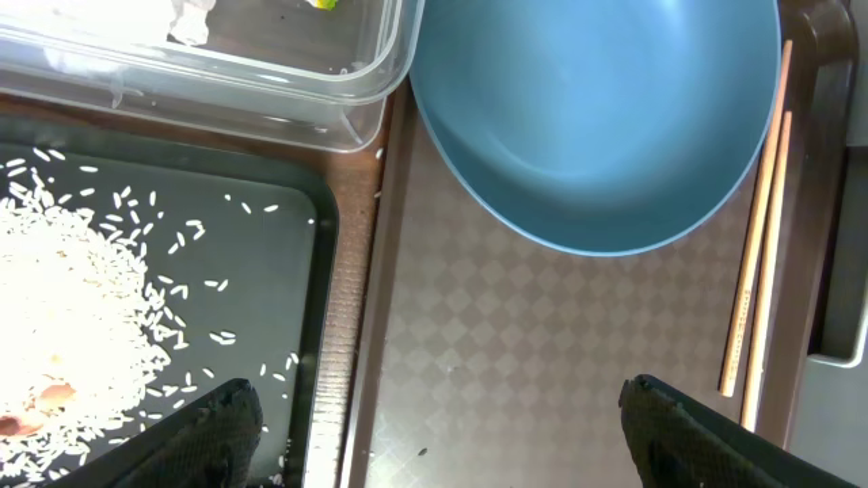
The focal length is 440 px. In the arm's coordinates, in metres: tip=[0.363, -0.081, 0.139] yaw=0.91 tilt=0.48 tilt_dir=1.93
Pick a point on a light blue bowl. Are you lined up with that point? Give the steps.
Light blue bowl: pixel (594, 100)
Where the gripper would land: (361, 292)
Offset right in the picture ≈ 0.136 m
Offset up in the picture ≈ 0.112 m
Picture right, in the arm's axes = (cos(yaw), sin(yaw)) = (cos(0.91), sin(0.91)) = (0.614, 0.790)
Picture up, in the arm's axes = (-sin(yaw), cos(yaw)) = (-0.790, 0.614)
Move = offset right × picture right + offset up × picture up = 0.136 × (0.614, 0.790) + 0.112 × (-0.790, 0.614) = (-0.005, 0.176) m
Target = tip + move = (0.363, -0.081) + (-0.005, 0.176) = (0.358, 0.095) m
Length of the move = √((-0.005)² + 0.176²) = 0.176 m
Lined up (within 0.02 m)? 0.176 ≥ 0.02, so no
